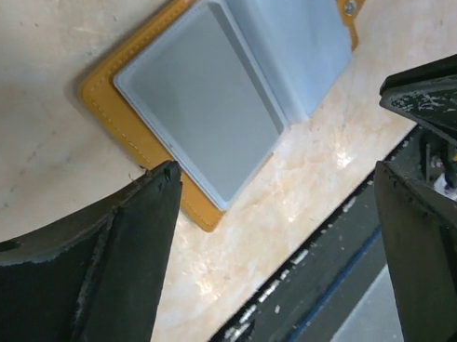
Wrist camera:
Operator: you're the gripper. is the card holder located at (106, 100) less than 5 centimetres from your fingertips? Answer yes or no.
Robot: No
